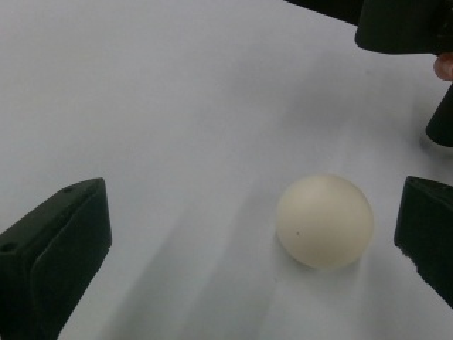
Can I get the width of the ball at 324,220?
Around 3.9 cm.
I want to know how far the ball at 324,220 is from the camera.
Around 11.8 cm.
